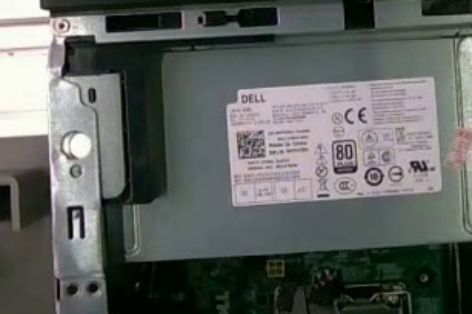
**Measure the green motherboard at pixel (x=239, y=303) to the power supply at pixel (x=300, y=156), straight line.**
Approximately 0.176m.

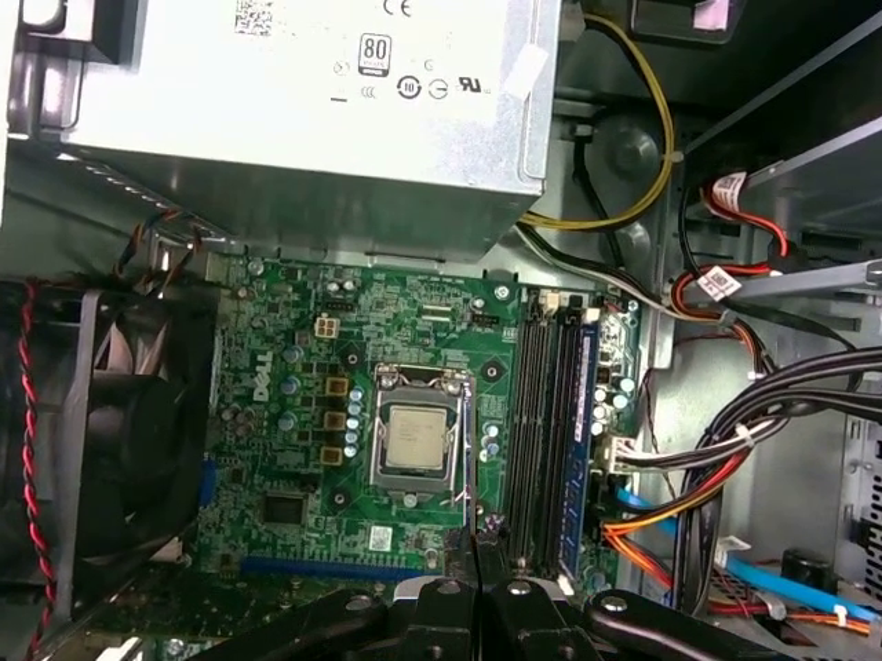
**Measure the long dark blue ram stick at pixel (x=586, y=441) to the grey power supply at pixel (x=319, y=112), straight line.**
Approximately 0.193m.

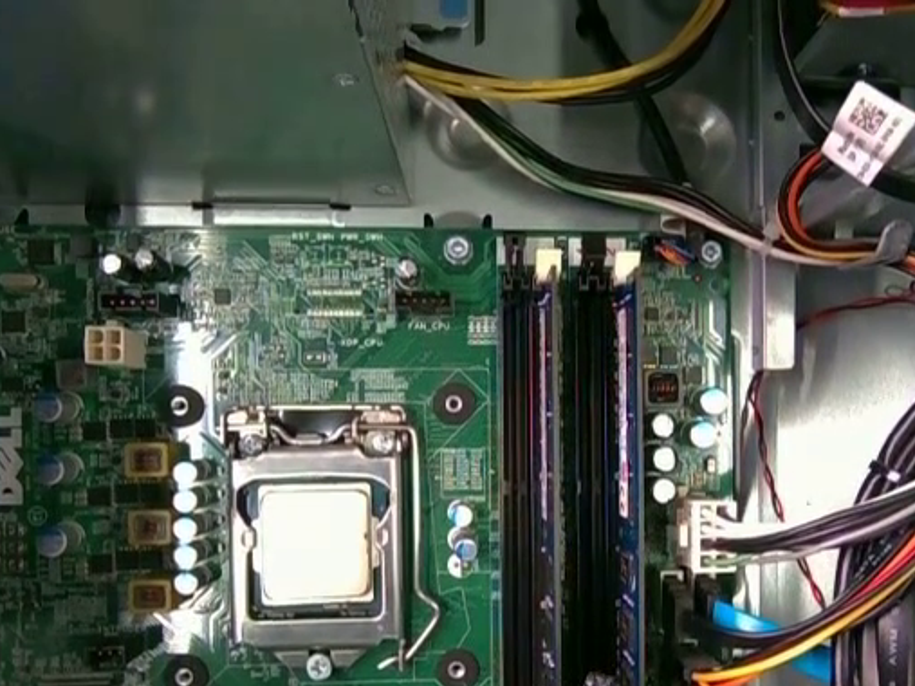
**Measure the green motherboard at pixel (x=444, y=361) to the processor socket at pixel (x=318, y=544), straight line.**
Approximately 0.061m.

